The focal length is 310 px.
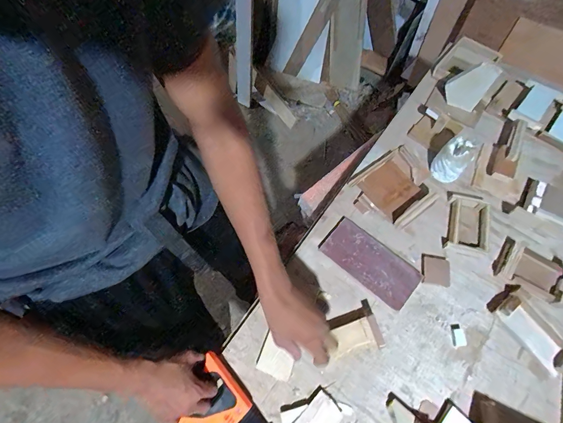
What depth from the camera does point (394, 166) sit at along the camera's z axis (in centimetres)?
69.6

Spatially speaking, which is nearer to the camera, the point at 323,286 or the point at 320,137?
the point at 323,286

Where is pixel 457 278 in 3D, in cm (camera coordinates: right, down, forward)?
(35.0, 13.3, 60.5)

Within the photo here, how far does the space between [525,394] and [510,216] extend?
32.0cm

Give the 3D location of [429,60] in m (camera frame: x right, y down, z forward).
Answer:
(0.733, -0.749, 1.465)

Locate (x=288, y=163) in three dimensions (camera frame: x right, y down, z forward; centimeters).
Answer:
(4.1, -26.8, 171.6)

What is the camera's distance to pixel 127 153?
31.3 centimetres

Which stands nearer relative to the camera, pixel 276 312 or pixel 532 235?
pixel 276 312

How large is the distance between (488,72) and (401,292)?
1.640 ft

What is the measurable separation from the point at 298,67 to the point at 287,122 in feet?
1.333

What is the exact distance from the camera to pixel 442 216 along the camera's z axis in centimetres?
65.5

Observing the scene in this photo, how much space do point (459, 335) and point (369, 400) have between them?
0.204 meters

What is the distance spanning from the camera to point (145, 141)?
1.067ft

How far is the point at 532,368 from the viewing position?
0.530m

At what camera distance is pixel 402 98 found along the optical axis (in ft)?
5.414

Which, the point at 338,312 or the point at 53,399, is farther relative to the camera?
the point at 53,399

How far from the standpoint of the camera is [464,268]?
0.608 meters

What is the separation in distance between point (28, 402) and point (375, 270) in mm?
1454

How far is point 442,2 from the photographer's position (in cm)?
135.6

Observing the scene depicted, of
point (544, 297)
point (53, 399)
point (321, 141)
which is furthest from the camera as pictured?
point (321, 141)

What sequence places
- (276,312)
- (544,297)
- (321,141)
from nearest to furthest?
(276,312), (544,297), (321,141)

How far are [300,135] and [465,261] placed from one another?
1.296 m

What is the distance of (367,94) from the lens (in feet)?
5.619
